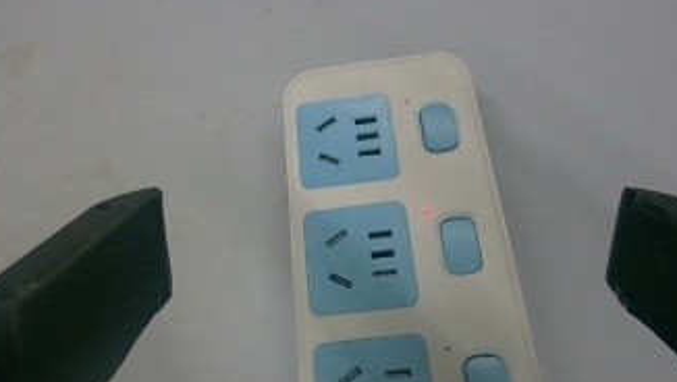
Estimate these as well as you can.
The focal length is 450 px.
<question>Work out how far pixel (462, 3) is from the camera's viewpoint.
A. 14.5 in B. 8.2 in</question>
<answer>B.</answer>
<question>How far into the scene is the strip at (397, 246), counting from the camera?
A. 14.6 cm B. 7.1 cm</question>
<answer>A.</answer>
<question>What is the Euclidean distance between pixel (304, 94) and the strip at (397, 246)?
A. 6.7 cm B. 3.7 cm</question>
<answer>A.</answer>
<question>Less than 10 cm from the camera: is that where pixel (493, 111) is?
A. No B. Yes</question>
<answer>A.</answer>
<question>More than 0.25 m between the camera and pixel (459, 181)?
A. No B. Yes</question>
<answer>A.</answer>
